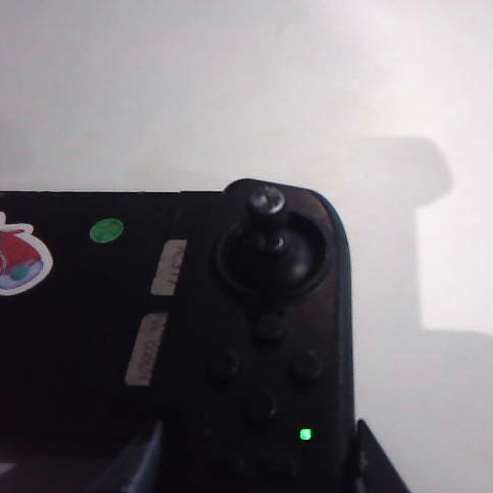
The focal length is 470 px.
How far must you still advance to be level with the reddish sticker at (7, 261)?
That'd be 5.1 cm.
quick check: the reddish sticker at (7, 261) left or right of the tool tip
Looks like left.
